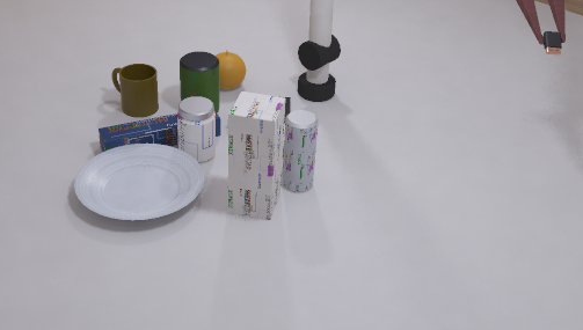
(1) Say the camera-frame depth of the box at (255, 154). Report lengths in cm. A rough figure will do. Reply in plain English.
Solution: Measured from the camera, the box at (255, 154) is 115 centimeters away.
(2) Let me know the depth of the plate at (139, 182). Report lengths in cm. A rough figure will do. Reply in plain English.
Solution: The camera sees the plate at (139, 182) at a depth of 128 centimeters.
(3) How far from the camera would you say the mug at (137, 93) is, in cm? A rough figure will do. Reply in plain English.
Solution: Measured from the camera, the mug at (137, 93) is 141 centimeters away.
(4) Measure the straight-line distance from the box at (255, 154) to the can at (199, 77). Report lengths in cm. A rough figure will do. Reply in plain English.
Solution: The distance from the box at (255, 154) to the can at (199, 77) is 30 centimeters.
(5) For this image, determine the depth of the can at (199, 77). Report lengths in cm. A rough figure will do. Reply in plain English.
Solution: From the lens, the can at (199, 77) is about 139 centimeters away.
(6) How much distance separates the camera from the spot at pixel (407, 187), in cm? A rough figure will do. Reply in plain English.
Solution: From the look of it, the spot at pixel (407, 187) is 131 centimeters from the camera.
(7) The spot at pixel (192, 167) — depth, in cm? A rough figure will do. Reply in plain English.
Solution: The spot at pixel (192, 167) is at a depth of 129 centimeters.
